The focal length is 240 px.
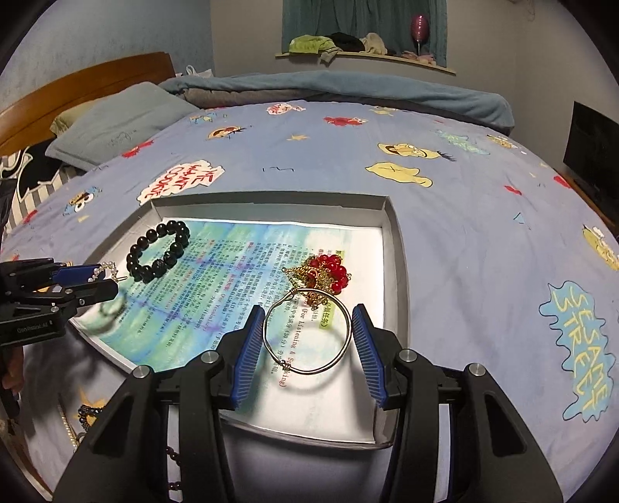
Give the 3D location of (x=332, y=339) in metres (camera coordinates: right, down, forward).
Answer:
(0.016, 0.053, 0.142)

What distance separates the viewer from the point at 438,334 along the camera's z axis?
5.33 inches

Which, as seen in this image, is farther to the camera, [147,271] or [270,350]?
[147,271]

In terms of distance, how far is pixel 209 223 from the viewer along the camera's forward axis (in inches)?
10.08

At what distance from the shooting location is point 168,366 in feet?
0.43

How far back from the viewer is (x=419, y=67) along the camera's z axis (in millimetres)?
1417

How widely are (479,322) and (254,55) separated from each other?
249.1 centimetres

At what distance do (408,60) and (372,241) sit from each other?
2.21 metres

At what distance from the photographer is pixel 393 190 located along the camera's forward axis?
28.1 centimetres

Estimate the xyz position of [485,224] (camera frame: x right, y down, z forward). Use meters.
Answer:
(0.213, -0.035, 0.222)

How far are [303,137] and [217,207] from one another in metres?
0.33

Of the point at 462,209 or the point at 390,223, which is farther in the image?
the point at 462,209

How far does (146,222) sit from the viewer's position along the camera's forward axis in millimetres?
260

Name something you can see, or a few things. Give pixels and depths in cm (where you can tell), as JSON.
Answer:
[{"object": "silver bangle", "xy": [308, 336]}, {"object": "pearl pin", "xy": [71, 430]}, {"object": "red ornament", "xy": [328, 275], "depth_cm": 17.5}]

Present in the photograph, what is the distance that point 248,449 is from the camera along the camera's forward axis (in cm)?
9.2

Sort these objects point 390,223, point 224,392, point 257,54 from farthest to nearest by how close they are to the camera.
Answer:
1. point 257,54
2. point 390,223
3. point 224,392

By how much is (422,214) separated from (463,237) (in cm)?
5.5

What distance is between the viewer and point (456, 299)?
154 millimetres
